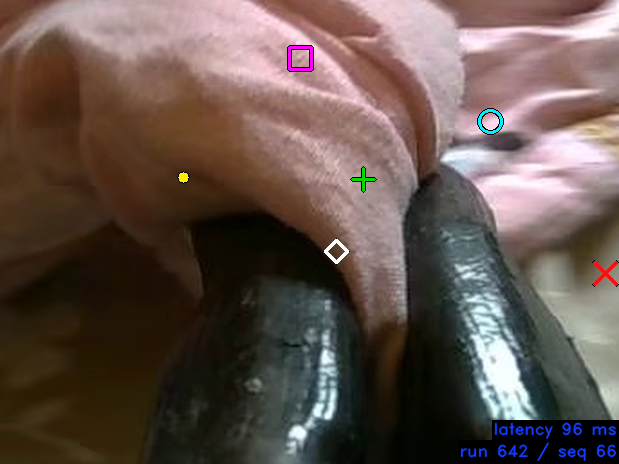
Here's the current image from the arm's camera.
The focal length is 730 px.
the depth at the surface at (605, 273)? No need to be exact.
Maybe 39 cm.
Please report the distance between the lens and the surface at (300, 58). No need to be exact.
I'd estimate 7 cm.
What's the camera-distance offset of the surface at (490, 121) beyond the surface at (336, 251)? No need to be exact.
34 cm behind.
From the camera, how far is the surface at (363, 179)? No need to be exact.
I'd say 6 cm.
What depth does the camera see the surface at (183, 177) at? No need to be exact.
7 cm or so.
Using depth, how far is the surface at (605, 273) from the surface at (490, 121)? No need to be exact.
Approximately 10 cm.
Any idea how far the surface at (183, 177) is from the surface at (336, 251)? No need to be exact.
About 2 cm, straight-line.
